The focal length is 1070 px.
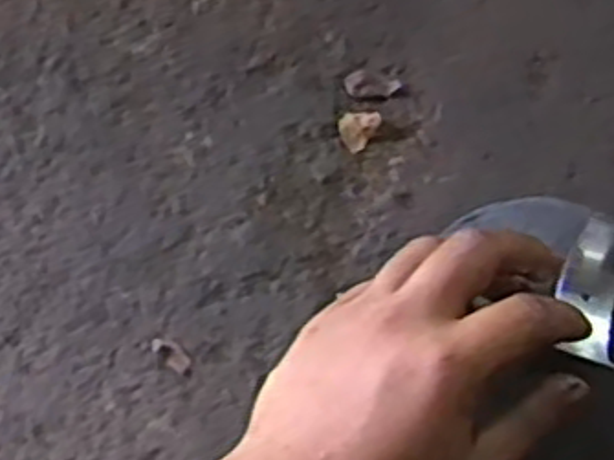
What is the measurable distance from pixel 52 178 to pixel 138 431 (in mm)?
280

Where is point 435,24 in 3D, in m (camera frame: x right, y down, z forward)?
(0.141, -0.226, 1.161)

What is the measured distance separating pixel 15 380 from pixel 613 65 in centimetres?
68.1

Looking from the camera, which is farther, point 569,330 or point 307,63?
point 307,63

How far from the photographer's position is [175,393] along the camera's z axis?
0.976m

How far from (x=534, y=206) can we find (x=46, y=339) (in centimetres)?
60.6

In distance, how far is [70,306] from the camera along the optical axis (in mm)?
1026

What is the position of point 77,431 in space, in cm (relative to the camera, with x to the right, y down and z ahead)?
(-20.0, 17.6, 97.2)

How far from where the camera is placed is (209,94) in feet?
3.654

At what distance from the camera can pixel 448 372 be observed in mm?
385

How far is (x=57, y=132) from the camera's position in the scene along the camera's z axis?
1.105m

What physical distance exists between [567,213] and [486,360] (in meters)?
0.150

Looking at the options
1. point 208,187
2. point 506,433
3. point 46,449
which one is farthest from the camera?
point 208,187

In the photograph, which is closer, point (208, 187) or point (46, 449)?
point (46, 449)

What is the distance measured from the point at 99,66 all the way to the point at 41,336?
0.292 meters

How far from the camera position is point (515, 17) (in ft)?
3.802

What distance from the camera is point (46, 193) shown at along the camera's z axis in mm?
1082

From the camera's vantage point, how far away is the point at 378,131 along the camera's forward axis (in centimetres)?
108.4

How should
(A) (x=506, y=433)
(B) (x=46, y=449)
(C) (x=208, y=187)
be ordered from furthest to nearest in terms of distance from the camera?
(C) (x=208, y=187) → (B) (x=46, y=449) → (A) (x=506, y=433)

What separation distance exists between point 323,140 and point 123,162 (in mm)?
201

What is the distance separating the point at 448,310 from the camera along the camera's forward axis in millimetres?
406

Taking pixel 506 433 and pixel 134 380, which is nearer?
pixel 506 433

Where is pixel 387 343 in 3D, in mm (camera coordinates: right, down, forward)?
(30, 41, 393)
